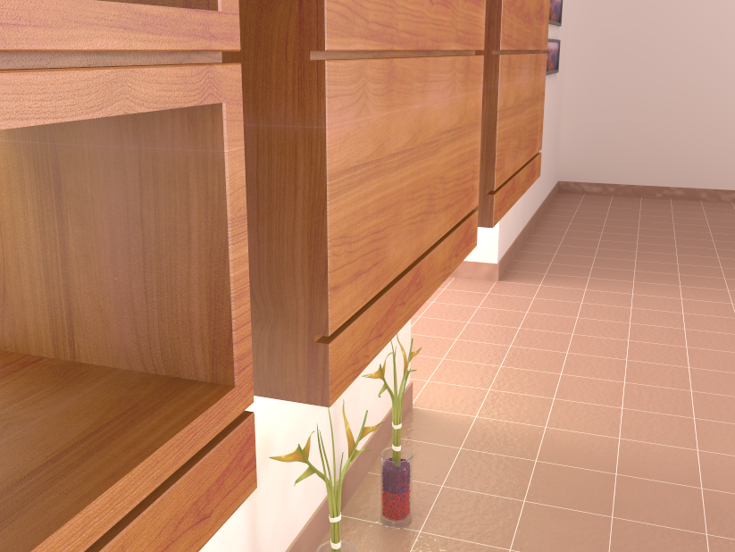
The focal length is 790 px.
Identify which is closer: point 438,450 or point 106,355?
point 106,355

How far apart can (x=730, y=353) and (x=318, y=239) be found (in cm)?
290

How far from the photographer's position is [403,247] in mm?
1245

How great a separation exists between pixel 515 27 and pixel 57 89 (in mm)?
1750

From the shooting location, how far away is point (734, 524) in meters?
2.15

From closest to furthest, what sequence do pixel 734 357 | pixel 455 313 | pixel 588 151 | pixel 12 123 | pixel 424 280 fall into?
pixel 12 123
pixel 424 280
pixel 734 357
pixel 455 313
pixel 588 151

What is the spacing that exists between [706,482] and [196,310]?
207 centimetres

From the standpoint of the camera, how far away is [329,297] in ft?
3.16

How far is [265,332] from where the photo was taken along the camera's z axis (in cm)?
101

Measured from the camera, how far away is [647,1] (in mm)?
6451

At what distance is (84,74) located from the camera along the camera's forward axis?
0.51 metres

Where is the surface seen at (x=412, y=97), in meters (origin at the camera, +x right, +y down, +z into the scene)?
(0.07, -0.28, 1.22)

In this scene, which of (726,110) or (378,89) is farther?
(726,110)

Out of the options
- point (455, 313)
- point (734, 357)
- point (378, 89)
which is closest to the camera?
point (378, 89)

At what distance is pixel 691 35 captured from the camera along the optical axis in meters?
6.41

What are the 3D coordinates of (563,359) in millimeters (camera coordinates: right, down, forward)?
(809, 343, 3275)

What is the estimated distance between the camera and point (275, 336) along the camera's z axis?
1001mm

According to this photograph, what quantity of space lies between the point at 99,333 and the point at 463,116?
3.20 feet

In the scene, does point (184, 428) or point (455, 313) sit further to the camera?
point (455, 313)

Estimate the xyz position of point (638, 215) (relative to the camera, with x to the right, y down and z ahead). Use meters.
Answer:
(2.08, -0.46, 6.08)

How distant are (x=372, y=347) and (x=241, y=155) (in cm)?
49

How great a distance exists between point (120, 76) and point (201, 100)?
108 mm

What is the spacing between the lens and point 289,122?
918mm
